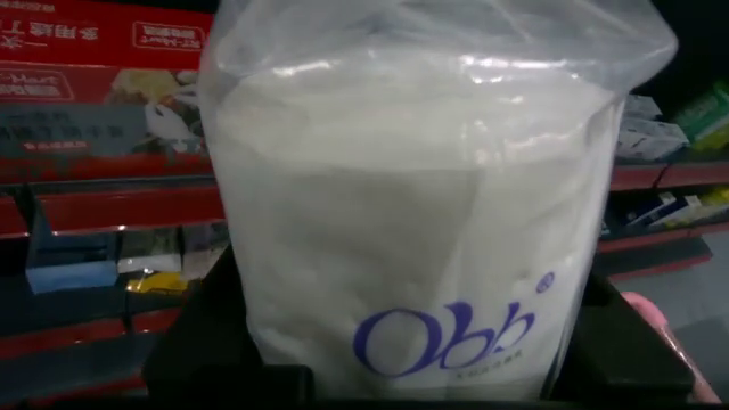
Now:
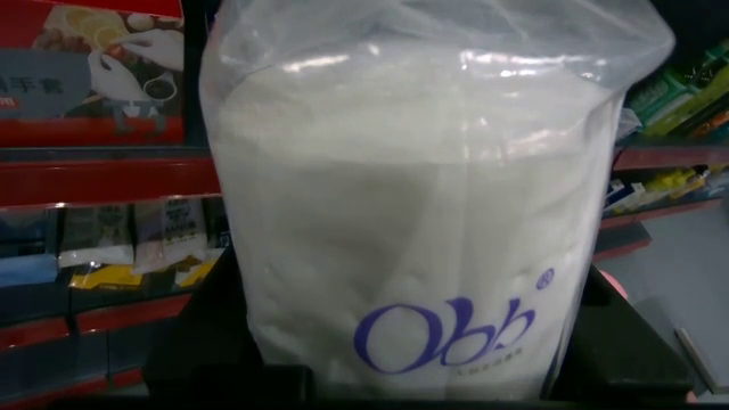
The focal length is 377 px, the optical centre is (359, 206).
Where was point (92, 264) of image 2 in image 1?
[146, 271]
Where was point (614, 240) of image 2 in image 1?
[667, 255]
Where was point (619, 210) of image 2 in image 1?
[671, 223]
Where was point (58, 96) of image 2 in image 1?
[121, 138]
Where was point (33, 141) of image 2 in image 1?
[100, 175]
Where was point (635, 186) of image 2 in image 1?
[688, 199]
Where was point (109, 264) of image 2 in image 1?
[160, 271]
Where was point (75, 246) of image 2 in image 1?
[131, 254]
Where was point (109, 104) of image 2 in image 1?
[163, 143]
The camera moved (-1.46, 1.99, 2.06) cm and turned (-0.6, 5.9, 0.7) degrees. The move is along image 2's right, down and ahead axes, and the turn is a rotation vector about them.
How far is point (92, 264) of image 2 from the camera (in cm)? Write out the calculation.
Match in image 1: (146, 271)
Lens distortion: small
Corrected for the turn = (146, 271) rotated by (0.6, -5.9, -0.7) degrees = (93, 274)
Parallax in y = 274 - 264 = 10 px
Pixels from centre = 274 - 206 = 68 px
Depth = (focal length * move down - pixels from centre * move ahead) / parallax = (377 * 1.99 - 68 * 2.06) / 10 = (750.23 - 140.08) / 10 = 610.15 / 10 = 61.0 cm
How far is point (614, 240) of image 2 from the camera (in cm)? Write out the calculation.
Match in image 1: (667, 255)
Lens distortion: small
Corrected for the turn = (667, 255) rotated by (0.6, -5.9, -0.7) degrees = (607, 244)
Parallax in x = 607 - 614 = -7 px, too small to triangulate
Depth by eye: about 182.4 cm
